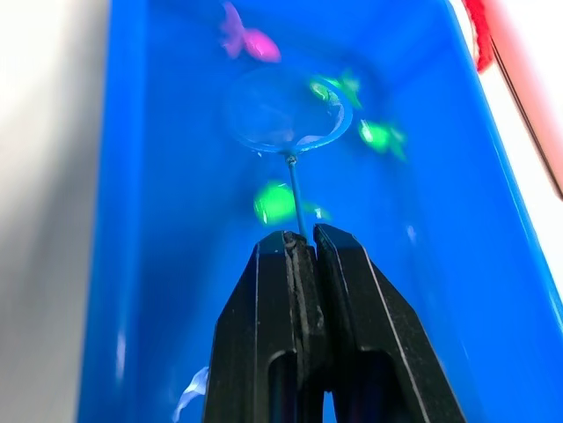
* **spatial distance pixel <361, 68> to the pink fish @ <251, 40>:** 83 millimetres.
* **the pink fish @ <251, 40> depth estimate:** 193 millimetres.
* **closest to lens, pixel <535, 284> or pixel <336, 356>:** Pixel <336, 356>.
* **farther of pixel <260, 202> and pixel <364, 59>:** Pixel <364, 59>.
